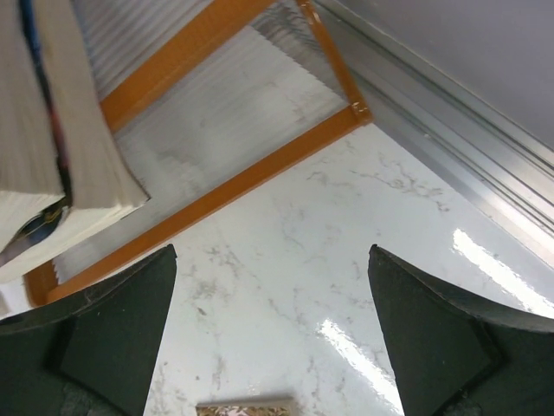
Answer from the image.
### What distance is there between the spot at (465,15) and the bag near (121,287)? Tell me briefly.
I can't spot any bag.

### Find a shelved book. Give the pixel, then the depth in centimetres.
(52,130), 19 centimeters

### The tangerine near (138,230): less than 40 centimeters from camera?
I don't see a tangerine.

